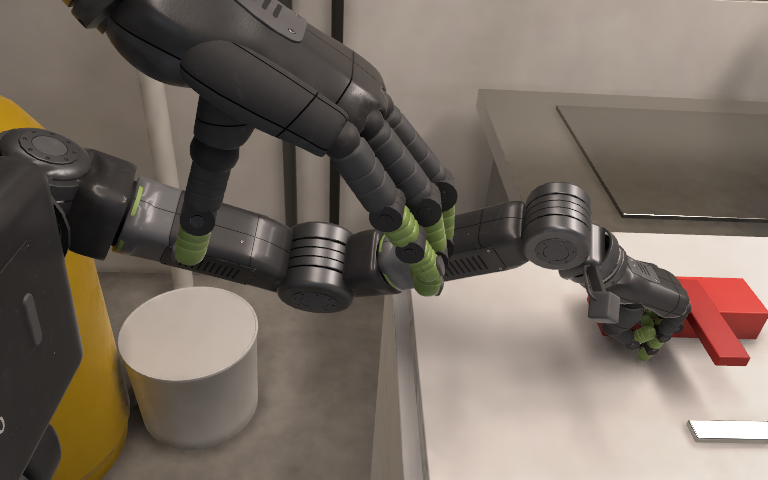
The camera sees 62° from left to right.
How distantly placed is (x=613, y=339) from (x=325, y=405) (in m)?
1.27

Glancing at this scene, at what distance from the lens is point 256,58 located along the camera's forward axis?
0.23m

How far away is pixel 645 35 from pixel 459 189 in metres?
0.74

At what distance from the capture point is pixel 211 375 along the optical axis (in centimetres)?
159.3

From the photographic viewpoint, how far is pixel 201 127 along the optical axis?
0.28 meters

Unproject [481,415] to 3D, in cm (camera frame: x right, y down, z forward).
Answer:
(10.4, 18.8, 67.8)

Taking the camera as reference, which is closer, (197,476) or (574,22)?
(197,476)

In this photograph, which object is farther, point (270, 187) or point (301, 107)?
point (270, 187)

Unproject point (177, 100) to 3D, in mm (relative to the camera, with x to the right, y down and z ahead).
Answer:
(-643, -434, 1972)

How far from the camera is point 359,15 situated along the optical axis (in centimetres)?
183.8

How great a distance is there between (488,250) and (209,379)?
114.0 cm

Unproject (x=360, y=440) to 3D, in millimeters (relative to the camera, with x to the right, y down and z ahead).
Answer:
(-67, 574, 1813)

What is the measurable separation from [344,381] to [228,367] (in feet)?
1.56

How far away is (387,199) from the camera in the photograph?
0.25m

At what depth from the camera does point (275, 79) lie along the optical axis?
8.90 inches

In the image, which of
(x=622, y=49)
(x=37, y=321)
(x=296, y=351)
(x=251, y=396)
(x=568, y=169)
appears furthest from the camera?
(x=296, y=351)

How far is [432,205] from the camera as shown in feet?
0.88

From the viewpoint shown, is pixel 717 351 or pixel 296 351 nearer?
pixel 717 351

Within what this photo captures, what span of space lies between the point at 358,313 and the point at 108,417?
35.79 inches

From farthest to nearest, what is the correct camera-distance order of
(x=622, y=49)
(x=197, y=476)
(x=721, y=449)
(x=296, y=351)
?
(x=296, y=351) → (x=622, y=49) → (x=197, y=476) → (x=721, y=449)

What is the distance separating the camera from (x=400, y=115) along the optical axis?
0.894 feet

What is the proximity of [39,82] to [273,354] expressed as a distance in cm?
110.4

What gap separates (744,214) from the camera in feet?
4.42
